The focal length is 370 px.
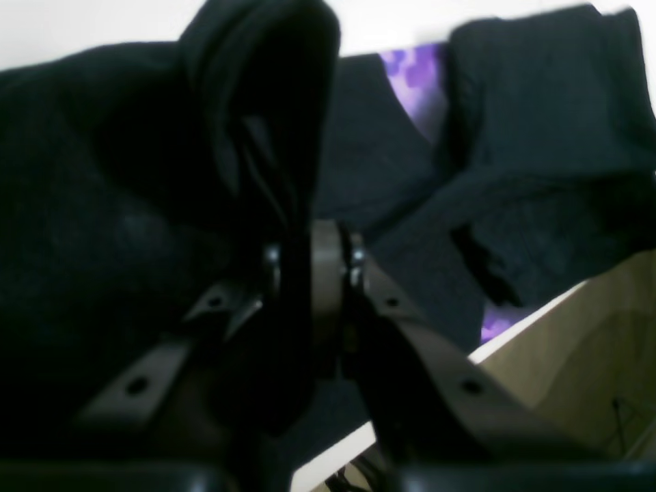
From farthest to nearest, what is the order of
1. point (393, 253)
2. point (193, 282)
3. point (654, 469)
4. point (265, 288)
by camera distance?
point (393, 253) → point (193, 282) → point (265, 288) → point (654, 469)

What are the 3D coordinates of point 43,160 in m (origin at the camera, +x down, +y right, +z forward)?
(-0.029, -0.096, 0.120)

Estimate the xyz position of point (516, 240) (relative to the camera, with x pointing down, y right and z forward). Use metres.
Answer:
(-0.003, 0.114, 0.232)

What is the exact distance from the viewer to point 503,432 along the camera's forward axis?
0.178ft

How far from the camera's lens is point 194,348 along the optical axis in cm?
7.0

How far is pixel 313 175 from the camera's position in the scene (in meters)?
0.115

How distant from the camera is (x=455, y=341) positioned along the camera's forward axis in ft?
0.697

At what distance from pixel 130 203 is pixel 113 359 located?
53 millimetres

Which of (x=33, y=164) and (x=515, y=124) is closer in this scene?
(x=33, y=164)

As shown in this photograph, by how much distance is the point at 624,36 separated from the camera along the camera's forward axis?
0.301m

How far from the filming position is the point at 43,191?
12.0 centimetres

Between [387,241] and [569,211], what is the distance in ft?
0.532

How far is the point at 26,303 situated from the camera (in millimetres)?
117

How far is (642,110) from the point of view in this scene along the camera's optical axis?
11.67 inches

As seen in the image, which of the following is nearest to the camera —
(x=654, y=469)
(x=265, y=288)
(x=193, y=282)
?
(x=654, y=469)

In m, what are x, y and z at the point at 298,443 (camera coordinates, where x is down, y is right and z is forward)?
(0.090, -0.014, 0.167)

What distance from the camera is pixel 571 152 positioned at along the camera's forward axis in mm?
249

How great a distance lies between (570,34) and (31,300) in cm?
34.8

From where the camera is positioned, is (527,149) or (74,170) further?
(527,149)

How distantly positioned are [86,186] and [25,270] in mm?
35

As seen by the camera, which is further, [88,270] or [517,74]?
[517,74]

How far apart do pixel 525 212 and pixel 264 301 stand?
21.0cm

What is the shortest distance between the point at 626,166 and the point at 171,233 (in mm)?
306
